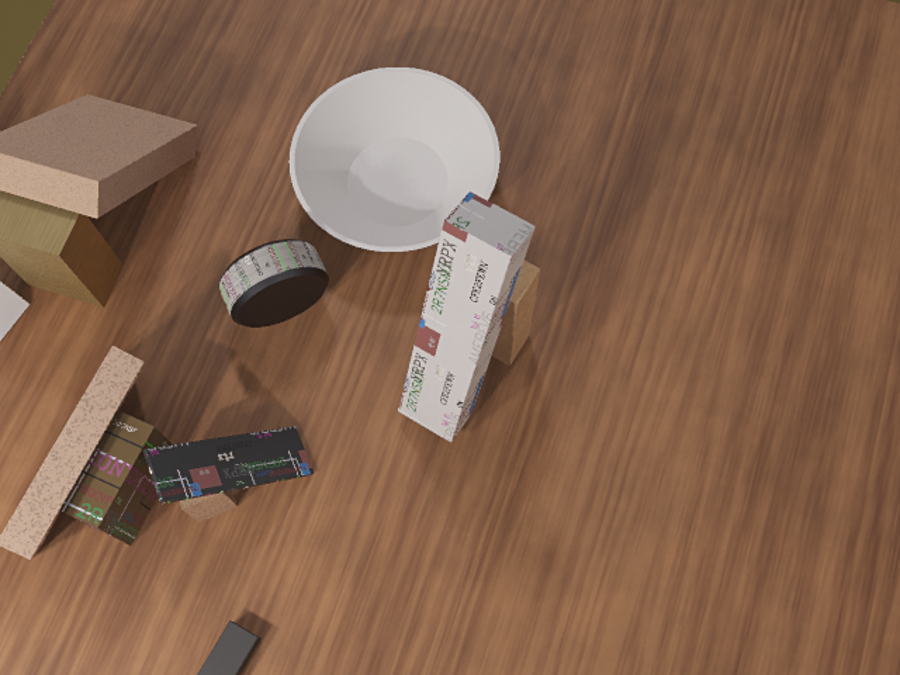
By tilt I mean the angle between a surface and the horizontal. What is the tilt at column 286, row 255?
Roughly 25°
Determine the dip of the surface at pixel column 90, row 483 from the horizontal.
Roughly 0°
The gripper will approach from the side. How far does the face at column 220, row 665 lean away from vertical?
Roughly 90°
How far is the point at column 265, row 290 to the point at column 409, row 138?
Roughly 21.9 cm
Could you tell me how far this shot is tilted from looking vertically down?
Roughly 20°
